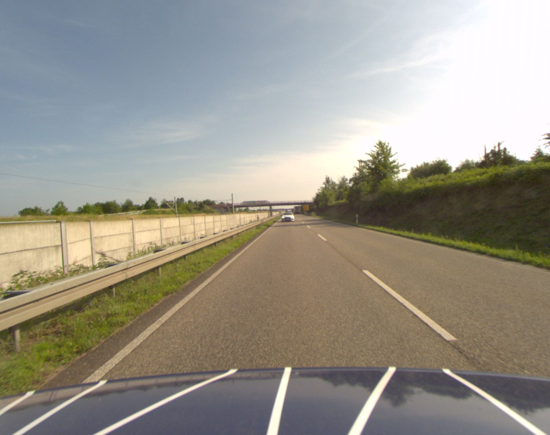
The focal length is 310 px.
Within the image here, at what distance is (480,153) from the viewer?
55.5 metres

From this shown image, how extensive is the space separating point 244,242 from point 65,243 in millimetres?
8022

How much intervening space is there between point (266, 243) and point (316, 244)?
3.10 metres

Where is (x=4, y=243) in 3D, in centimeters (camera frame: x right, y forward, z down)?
(-942, 1125, 91)

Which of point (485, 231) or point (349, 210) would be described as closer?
point (485, 231)

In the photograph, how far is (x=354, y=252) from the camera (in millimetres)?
11419

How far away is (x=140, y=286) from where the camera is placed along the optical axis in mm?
7033

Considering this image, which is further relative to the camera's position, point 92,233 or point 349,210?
point 349,210

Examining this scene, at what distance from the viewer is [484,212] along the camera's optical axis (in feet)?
50.7

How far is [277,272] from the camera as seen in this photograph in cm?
853

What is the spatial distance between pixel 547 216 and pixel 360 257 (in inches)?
310

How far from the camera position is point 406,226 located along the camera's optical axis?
22.4 m

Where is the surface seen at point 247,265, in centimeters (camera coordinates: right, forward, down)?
(-82, 969, 150)

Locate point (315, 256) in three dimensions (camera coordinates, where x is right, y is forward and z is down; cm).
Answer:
(146, 1089, 139)

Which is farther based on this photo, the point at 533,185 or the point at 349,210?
the point at 349,210

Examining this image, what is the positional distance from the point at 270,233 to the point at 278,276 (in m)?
14.8

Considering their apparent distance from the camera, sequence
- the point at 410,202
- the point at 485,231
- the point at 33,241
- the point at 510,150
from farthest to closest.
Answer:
the point at 510,150 > the point at 410,202 > the point at 485,231 > the point at 33,241

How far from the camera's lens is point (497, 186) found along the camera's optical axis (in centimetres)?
1705

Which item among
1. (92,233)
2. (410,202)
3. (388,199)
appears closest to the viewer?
(92,233)

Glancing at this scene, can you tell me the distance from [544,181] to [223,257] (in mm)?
15031

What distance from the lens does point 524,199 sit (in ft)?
44.8

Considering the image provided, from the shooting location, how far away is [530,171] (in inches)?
573

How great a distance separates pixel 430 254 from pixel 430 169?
48967mm
